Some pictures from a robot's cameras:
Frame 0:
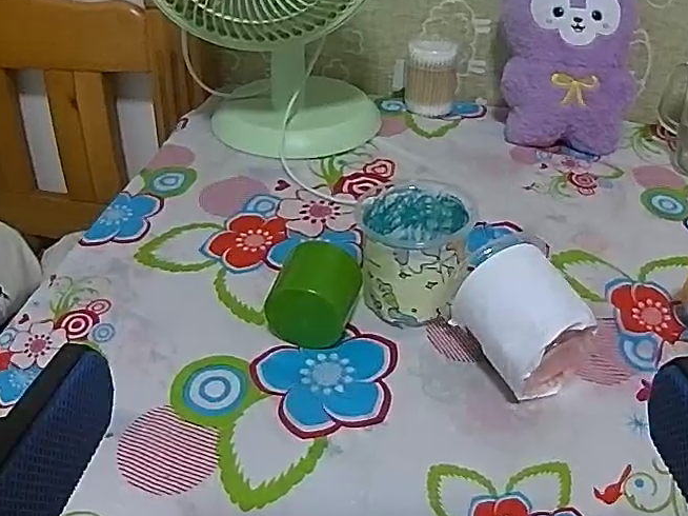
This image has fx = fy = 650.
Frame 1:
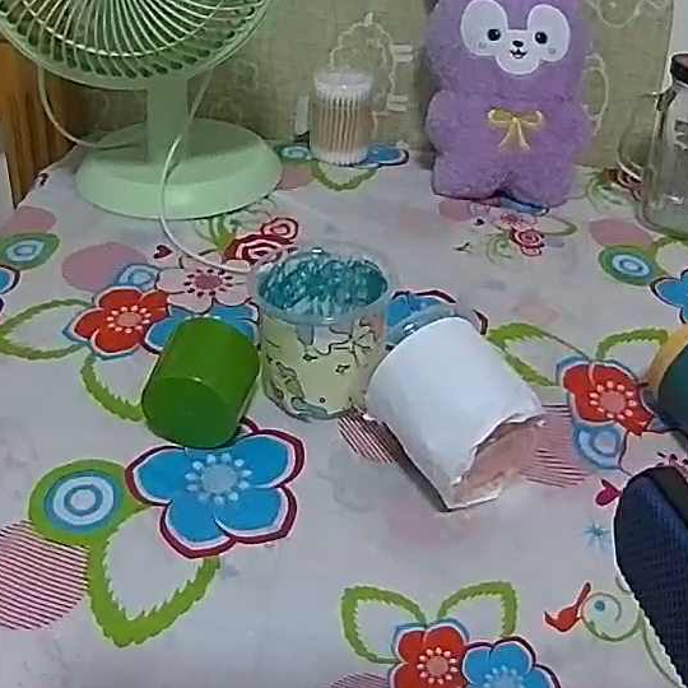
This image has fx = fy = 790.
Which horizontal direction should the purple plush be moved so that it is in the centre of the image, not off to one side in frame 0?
Left.
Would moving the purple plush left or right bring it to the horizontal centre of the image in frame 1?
Left.
